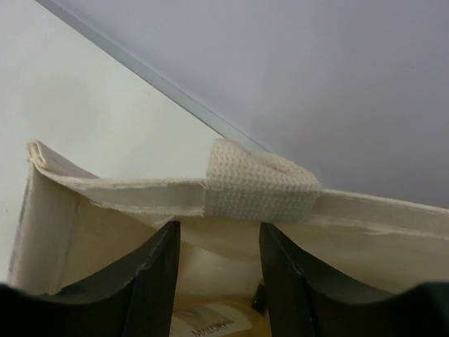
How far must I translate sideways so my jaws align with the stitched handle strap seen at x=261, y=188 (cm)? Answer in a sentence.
With respect to the gripper tips, the lateral displacement of the stitched handle strap seen at x=261, y=188 is 1.7 centimeters right.
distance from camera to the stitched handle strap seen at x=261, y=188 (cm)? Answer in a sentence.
Looking through the camera, the stitched handle strap seen at x=261, y=188 is about 12.3 centimeters away.
